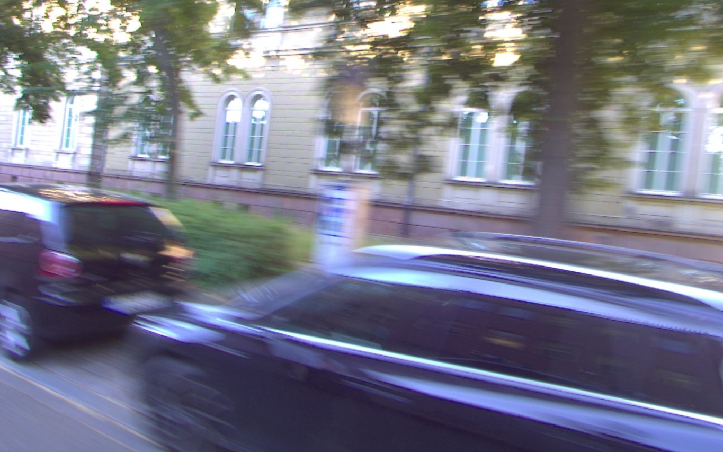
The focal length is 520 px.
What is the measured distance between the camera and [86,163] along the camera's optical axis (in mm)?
30531

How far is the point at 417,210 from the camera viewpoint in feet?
65.8

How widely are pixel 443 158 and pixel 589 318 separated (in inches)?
707

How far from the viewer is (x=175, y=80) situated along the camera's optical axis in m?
9.83

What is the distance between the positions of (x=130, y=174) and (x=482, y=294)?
30.0 meters

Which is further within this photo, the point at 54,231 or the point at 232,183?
the point at 232,183

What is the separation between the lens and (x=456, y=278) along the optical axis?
2.40 m

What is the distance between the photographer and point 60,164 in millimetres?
31974

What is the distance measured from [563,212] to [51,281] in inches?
207

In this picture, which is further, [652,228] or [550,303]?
[652,228]

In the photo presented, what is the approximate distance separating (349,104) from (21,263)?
381 cm

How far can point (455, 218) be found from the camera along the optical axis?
19.3 meters

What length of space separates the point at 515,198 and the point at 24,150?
3105cm

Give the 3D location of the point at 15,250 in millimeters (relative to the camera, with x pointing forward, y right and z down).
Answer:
(4597, -2969, 209)

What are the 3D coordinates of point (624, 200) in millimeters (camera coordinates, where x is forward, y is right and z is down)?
(16491, 8464, -801)

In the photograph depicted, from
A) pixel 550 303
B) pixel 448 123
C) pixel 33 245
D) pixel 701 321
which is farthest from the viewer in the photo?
pixel 448 123

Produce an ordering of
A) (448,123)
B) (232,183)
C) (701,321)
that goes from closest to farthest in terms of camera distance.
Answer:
(701,321) < (448,123) < (232,183)

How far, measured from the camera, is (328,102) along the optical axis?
24.7 ft

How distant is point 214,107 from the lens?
86.3ft

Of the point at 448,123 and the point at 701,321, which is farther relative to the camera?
the point at 448,123

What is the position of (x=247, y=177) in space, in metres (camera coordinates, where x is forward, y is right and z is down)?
(24.93, -5.35, -2.17)

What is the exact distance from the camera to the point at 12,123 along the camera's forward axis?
3493 cm

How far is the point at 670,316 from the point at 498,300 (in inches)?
27.4
